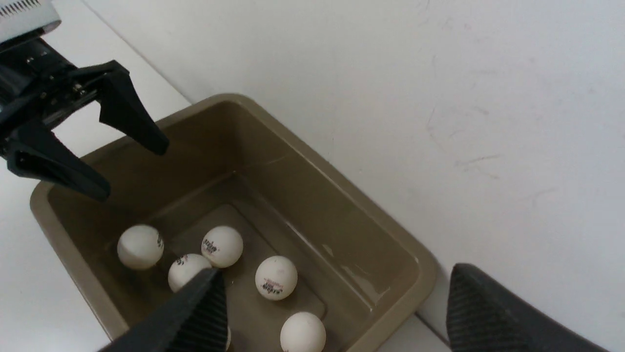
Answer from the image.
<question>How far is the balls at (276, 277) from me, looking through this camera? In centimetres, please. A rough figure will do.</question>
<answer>41</answer>
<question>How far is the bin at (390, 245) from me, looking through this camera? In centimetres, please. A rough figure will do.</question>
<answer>39</answer>
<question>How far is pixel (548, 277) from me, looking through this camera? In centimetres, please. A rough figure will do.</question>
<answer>30</answer>
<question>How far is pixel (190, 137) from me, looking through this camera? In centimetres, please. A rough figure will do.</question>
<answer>47</answer>
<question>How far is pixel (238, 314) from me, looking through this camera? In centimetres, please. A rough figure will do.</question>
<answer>42</answer>
